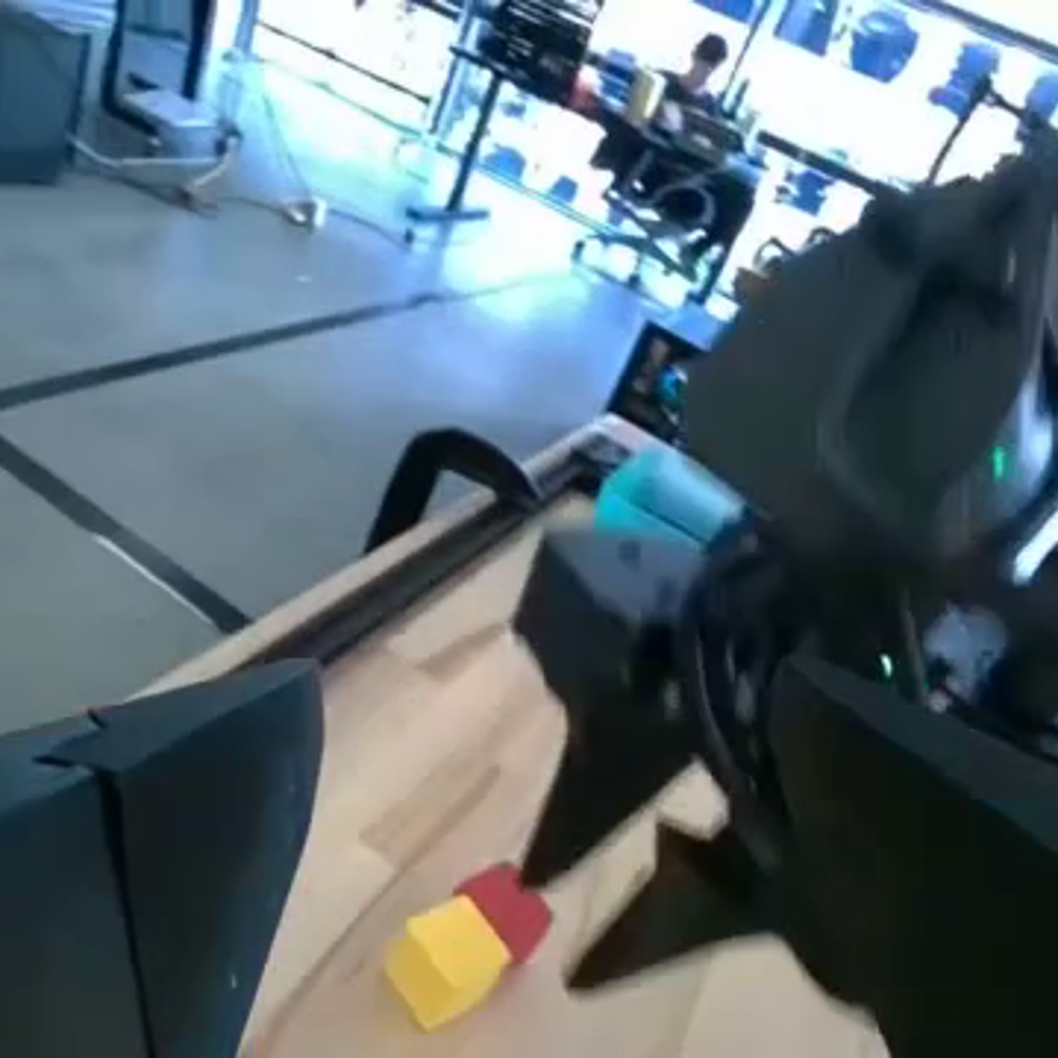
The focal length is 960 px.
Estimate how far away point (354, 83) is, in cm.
489.3
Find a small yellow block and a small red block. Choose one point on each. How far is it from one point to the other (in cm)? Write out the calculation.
Small yellow block: at (448, 956), depth ≈ 34.4 cm
Small red block: at (495, 894), depth ≈ 37.3 cm
Difference across the image ≈ 2.1 cm
Depth difference = 37.3 - 34.4 = 2.9 cm
Total distance = √(difference across the image² + depth difference²) = √(2.1² + 2.9²) = 3.6 cm
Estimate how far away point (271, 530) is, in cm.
208.9
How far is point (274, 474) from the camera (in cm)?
228.9
